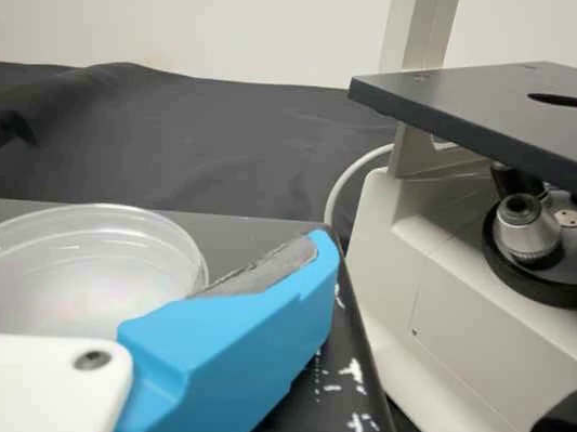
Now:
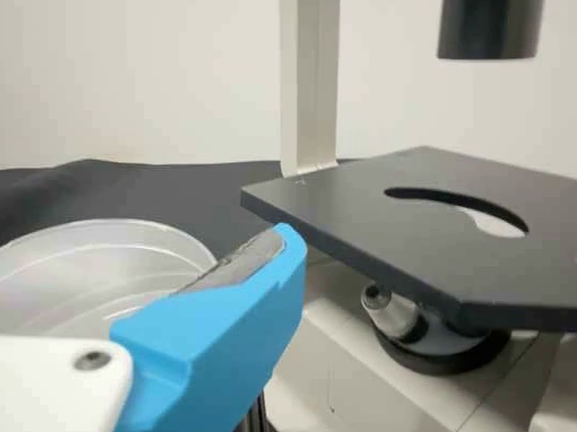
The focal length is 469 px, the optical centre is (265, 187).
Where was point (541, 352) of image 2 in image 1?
out of view
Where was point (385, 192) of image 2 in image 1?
[529, 96]
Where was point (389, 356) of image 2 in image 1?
[503, 283]
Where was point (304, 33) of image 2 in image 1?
out of view
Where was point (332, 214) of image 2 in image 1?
[475, 110]
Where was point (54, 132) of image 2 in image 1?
[92, 30]
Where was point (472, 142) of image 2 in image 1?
hidden
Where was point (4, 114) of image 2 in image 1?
[41, 3]
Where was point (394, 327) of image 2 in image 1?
[529, 248]
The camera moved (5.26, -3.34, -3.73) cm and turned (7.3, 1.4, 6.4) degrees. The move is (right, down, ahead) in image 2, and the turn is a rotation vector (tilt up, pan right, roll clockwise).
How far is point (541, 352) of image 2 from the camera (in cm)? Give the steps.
In image 1: out of view, so can't triangulate
Depth by eye ≈ 28.3 cm
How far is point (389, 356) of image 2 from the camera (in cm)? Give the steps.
In image 1: (503, 283)
Lens distortion: small
With the camera's turn undone = (503, 283) rotated by (-7.3, -1.4, -6.4) degrees = (509, 318)
Shift in x = 509 - 389 = 120 px
Pixels from centre = 509 - 265 = 244 px
Depth = (focal length * move right - pixels from centre * move ahead) / shift = (469 * 5.26 - 244 * (-3.73)) / 120 = (2466.94 - (-910.12)) / 120 = 3377.06 / 120 = 28.1 cm
